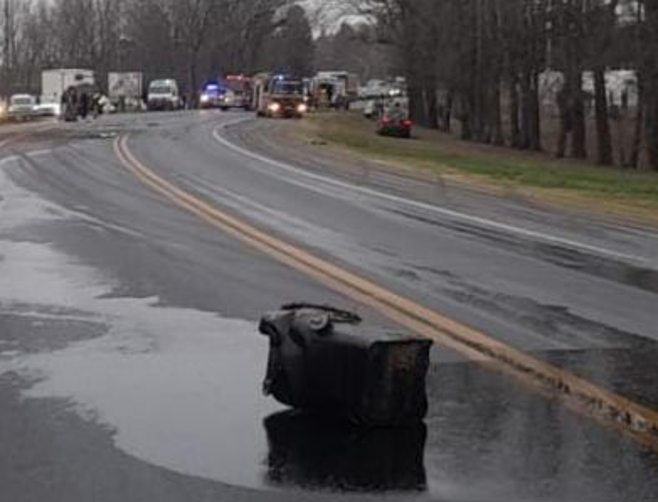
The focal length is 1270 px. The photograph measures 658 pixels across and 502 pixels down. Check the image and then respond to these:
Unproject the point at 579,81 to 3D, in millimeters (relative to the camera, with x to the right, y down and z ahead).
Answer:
(10510, -7133, 53980)

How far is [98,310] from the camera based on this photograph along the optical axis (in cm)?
1004

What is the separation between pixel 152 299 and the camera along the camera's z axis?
10620 mm

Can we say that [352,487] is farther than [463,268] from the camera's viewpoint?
No

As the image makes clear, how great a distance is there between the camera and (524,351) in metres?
8.52

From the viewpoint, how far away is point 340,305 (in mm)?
10101

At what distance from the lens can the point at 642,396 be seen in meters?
7.33

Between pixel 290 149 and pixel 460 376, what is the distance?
27.9 meters

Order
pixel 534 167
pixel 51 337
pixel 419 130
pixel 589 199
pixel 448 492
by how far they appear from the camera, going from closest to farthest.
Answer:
pixel 448 492, pixel 51 337, pixel 589 199, pixel 534 167, pixel 419 130

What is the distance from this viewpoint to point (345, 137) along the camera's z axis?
139 ft

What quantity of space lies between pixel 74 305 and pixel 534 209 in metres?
11.5

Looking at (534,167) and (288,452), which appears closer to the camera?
(288,452)

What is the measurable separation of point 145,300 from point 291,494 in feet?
16.9

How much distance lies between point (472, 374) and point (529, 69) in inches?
2144

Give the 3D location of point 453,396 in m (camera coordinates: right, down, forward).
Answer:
(0.70, 0.82, 7.31)

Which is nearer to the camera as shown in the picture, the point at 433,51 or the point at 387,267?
the point at 387,267

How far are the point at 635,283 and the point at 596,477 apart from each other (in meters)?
6.35

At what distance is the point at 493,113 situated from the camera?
6878 centimetres

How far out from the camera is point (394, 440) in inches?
254

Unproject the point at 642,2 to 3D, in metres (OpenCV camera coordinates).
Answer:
(11.68, -9.30, 48.04)

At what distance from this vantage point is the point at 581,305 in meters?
10.5

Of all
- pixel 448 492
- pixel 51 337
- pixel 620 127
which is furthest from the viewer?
pixel 620 127

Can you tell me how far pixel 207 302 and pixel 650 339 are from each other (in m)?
3.53
